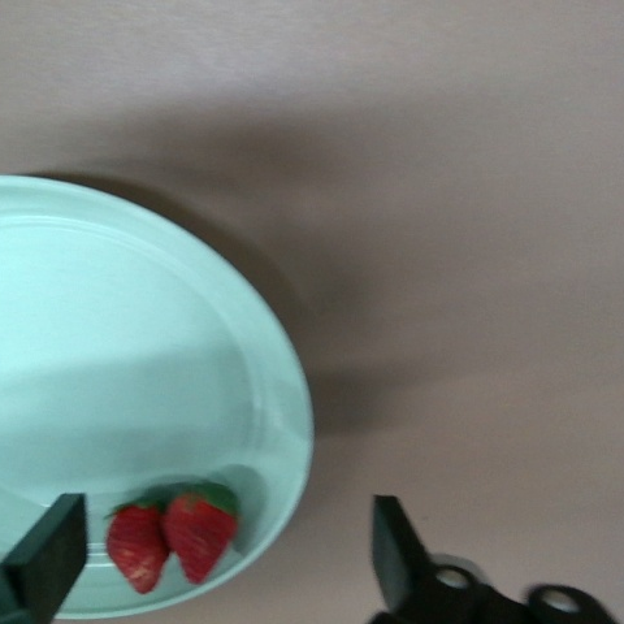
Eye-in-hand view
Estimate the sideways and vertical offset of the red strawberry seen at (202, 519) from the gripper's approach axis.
Go 0.6 in to the left and 0.9 in down.
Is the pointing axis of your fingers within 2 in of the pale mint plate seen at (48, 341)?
no
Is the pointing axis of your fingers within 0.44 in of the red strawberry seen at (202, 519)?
no
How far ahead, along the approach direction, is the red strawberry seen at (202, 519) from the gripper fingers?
1.4 in in the pointing direction.
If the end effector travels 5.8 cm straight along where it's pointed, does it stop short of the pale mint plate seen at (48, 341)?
no
